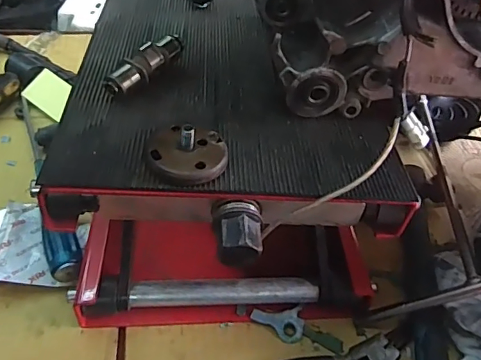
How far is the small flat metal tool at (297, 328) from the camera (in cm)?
36.8
